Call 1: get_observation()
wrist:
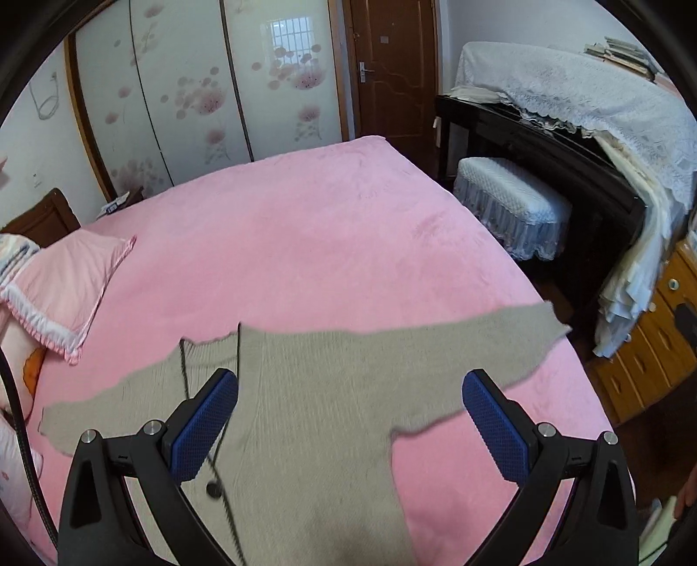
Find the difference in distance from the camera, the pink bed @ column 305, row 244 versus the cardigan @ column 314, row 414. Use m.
~0.290m
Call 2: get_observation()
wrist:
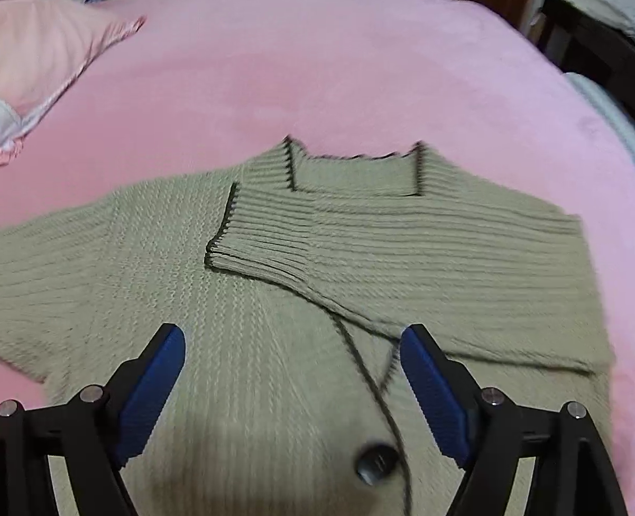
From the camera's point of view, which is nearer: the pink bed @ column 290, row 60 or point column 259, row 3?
The pink bed @ column 290, row 60
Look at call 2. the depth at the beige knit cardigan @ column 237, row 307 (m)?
~0.208m
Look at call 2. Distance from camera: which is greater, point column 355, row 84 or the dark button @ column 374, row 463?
Point column 355, row 84
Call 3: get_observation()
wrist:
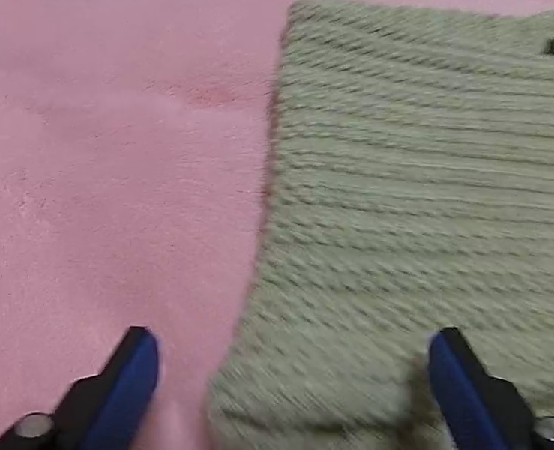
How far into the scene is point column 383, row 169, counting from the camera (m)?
~0.151m
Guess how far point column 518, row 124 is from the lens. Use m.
~0.155m
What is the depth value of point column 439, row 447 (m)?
~0.107m
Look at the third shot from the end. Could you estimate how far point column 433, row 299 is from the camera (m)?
~0.498m
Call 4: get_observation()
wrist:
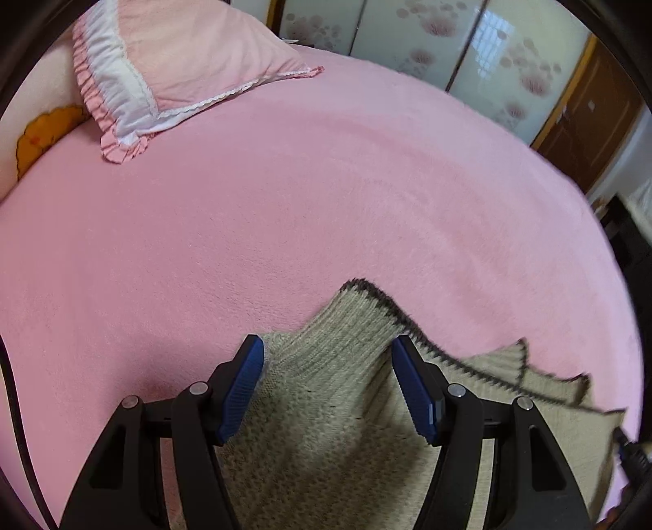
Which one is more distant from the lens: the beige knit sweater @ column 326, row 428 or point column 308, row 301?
Point column 308, row 301
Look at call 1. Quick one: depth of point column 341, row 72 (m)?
~1.353m
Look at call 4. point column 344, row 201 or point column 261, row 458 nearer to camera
Point column 261, row 458
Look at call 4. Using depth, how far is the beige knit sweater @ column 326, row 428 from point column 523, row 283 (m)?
~0.271m
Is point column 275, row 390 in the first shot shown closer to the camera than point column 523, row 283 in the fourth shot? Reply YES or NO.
NO
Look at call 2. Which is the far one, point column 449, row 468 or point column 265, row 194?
Point column 265, row 194
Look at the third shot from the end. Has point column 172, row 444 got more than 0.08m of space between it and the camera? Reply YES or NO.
YES
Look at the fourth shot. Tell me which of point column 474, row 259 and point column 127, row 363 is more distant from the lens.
Point column 474, row 259
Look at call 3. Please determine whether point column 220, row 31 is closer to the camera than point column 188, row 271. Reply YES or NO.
NO
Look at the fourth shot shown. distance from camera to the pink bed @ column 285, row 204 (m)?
~0.200m
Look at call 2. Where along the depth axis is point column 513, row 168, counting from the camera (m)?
~0.329m
